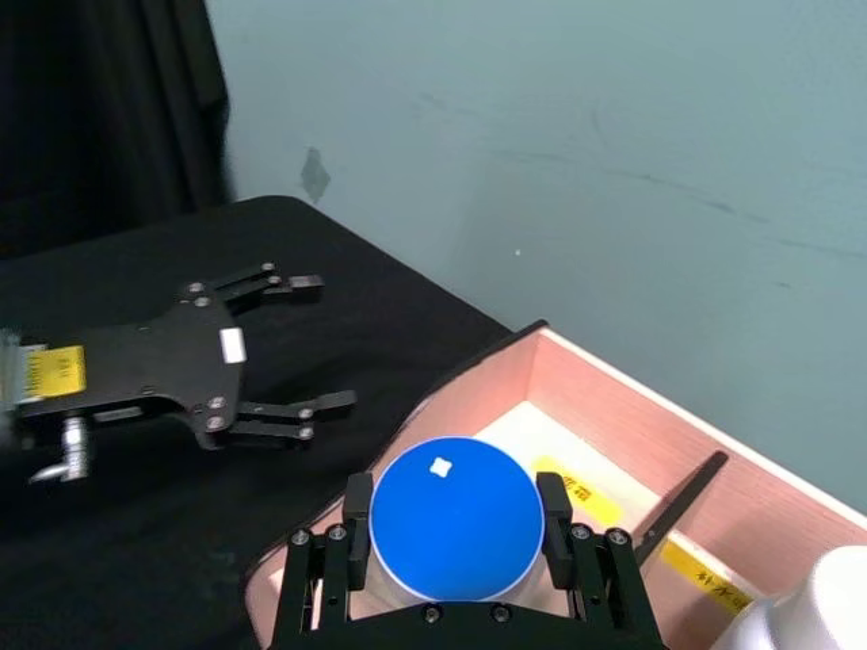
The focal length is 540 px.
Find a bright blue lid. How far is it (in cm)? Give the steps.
Location: (455, 508)
Edges: (370, 519), (542, 519)
Size in the image = 542 − 370 = 172 px
Physical size ≈ 4.6 cm
Distance = focal length × physical size / size in the image = 540 × 4.6 / 172 = 14.4 cm
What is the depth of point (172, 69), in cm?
73.7
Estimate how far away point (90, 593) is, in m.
0.30
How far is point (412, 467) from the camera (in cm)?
15.2
